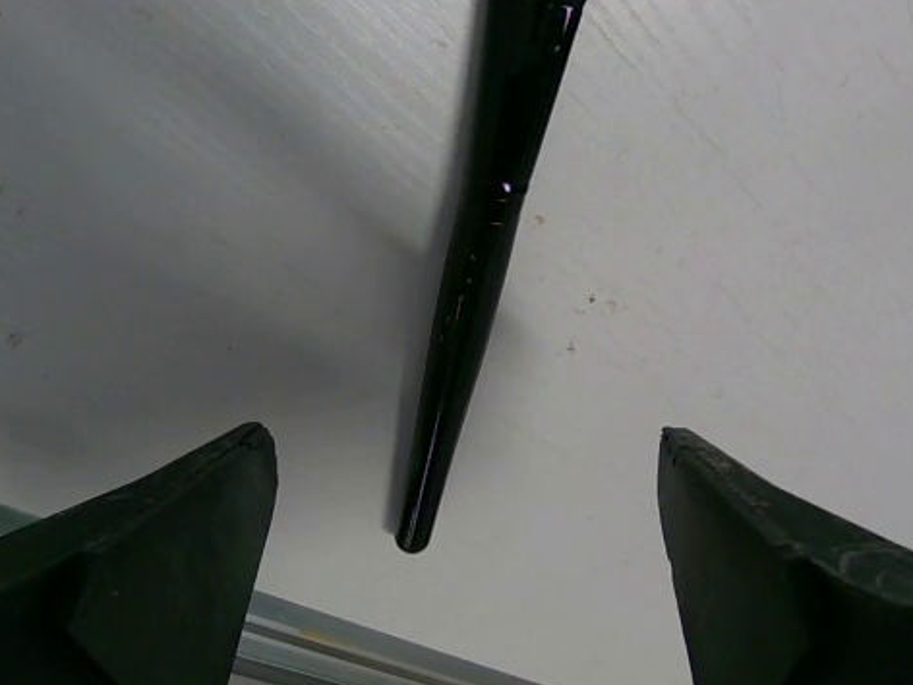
Query: After a 10 cm push forward along its pointing axis, is the end effector still shy of the bristle brush located at x=476, y=254?
a) Yes
b) No
Result: b
Query: Lateral offset, tool tip to the bristle brush located at x=476, y=254?
Result: Right by 0.2 cm.
